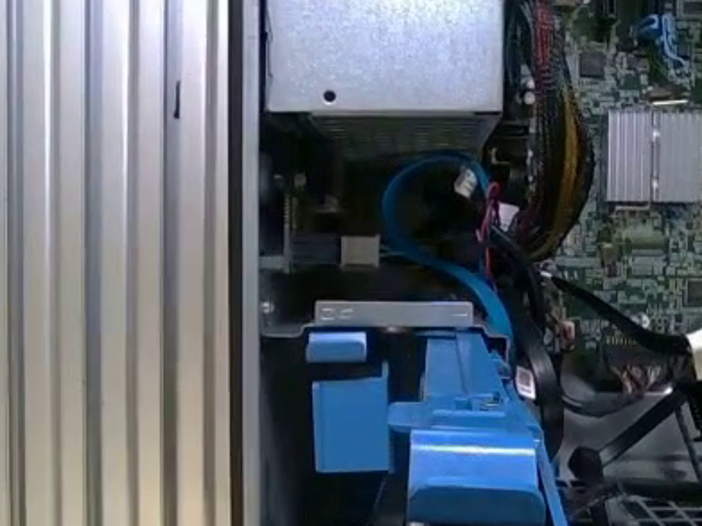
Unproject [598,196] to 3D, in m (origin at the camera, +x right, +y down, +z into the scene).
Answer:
(0.115, -0.031, 0.323)

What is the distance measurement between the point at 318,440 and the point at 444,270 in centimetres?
8.2

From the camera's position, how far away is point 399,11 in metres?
0.19

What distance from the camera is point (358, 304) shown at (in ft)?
0.65

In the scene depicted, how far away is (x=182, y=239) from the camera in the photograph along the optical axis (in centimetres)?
36.4

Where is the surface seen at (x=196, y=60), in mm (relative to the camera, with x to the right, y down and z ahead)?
(-77, -101, 364)

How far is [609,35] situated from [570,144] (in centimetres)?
10.2

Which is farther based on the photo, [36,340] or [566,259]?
[36,340]

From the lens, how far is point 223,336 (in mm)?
362

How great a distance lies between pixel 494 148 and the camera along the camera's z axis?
32.2 cm

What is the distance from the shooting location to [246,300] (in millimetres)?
188

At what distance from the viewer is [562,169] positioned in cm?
25.4

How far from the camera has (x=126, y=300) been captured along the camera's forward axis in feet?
1.20

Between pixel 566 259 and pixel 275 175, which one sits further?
pixel 566 259

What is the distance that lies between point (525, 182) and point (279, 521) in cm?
17.4

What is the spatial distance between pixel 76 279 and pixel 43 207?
40 mm

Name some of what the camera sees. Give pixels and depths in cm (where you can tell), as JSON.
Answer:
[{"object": "power-supply box", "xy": [386, 17], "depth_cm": 18.8}, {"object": "blue cable", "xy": [390, 209]}]

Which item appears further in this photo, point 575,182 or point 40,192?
point 40,192
